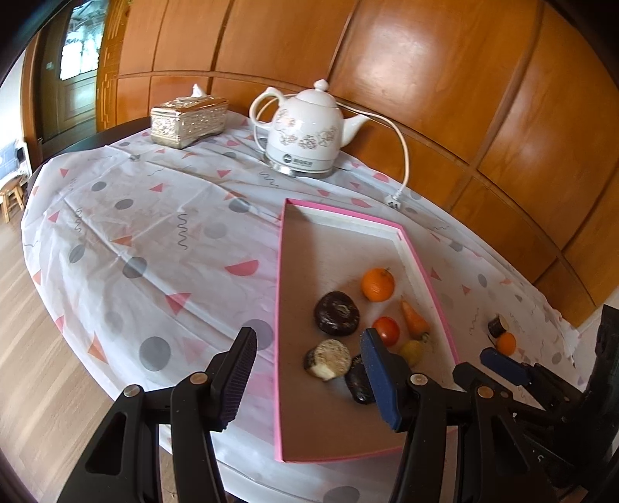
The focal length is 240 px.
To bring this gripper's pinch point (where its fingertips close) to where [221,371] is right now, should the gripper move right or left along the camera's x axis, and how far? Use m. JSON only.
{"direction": "left", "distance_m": 0.032}

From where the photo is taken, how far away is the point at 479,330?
30.3 centimetres

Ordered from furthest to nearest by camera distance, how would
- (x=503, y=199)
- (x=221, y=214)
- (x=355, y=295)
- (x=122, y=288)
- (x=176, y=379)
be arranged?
(x=503, y=199) → (x=221, y=214) → (x=355, y=295) → (x=122, y=288) → (x=176, y=379)

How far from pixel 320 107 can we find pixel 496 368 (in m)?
0.462

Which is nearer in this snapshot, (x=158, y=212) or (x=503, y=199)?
(x=158, y=212)

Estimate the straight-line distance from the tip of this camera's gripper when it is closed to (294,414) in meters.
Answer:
0.085

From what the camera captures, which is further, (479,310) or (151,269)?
(479,310)

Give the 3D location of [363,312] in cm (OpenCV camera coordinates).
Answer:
(6.1, 4.6, 25.1)

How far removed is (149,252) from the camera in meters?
0.225

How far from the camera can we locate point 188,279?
0.219 metres

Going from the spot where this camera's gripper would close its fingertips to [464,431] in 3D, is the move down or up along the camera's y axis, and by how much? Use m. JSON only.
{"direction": "down", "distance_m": 0.022}

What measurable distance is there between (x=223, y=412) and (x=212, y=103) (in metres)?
0.596

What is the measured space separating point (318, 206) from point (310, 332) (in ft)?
0.606

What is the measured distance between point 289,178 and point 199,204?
178 millimetres

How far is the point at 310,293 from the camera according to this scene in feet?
0.819

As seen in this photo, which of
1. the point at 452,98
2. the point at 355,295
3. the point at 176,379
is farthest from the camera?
the point at 452,98

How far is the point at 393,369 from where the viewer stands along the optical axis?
8.3 centimetres

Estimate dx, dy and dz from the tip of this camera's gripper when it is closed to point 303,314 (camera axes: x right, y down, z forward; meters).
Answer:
(-0.004, 0.009, 0.098)

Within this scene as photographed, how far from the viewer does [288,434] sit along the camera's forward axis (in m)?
0.149

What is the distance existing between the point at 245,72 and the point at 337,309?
2.183ft

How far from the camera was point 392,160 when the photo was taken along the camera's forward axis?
49.2cm

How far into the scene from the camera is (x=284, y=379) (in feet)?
0.592

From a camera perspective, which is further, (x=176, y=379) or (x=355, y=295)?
(x=355, y=295)

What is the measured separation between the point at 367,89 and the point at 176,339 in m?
0.576

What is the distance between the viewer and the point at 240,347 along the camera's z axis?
9.7 centimetres

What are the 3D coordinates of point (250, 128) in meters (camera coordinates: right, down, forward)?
(-0.152, -0.381, 0.546)

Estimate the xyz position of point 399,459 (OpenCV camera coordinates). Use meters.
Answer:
(0.082, 0.168, 0.150)
